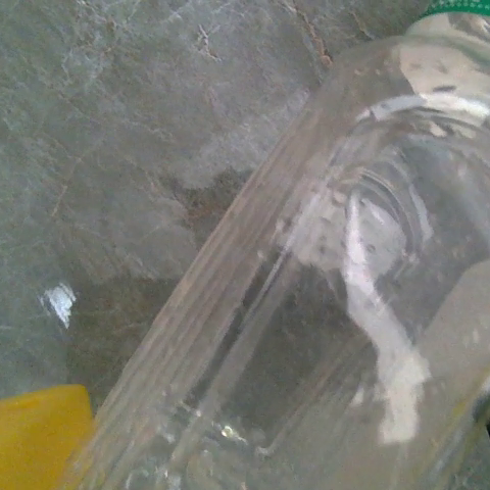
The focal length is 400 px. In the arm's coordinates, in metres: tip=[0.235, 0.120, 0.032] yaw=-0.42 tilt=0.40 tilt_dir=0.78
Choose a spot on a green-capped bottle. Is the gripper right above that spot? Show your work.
Green-capped bottle: at (352, 319)
Spot straight below the gripper: (274, 360)
Error right in the image ~ 0.022 m
Error up in the image ~ 0.011 m
Image right, in the arm's axes = (cos(yaw), sin(yaw)) = (cos(-0.42), sin(-0.42)) = (0.913, -0.408)
Image up, in the arm's axes = (-sin(yaw), cos(yaw)) = (0.408, 0.913)
Move = error right * image right + error up * image up = 0.022 * (0.913, -0.408) + 0.011 * (0.408, 0.913) = (0.025, 0.001) m
Target = tip + move = (0.235, 0.120) + (0.025, 0.001) = (0.260, 0.121) m
Length of the move = sqrt(0.025**2 + 0.001**2) = 0.025 m
Lined up (within 0.02 m)? 0.025 >= 0.02, so no
